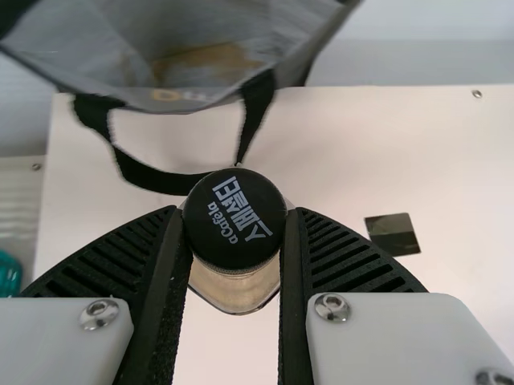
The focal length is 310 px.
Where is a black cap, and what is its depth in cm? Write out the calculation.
Position in the image: (234, 214)
Edge pixels: (234, 168), (234, 271)
Apparent span = 271 − 168 = 103 px
True span ≈ 4.0 cm
Depth = focal length × true span ÷ apparent span = 310 × 4.0 ÷ 103 = 12.0 cm
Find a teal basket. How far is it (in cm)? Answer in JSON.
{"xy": [10, 266], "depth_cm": 42.2}
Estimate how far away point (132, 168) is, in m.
0.27
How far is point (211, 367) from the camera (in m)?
0.29
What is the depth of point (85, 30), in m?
0.27
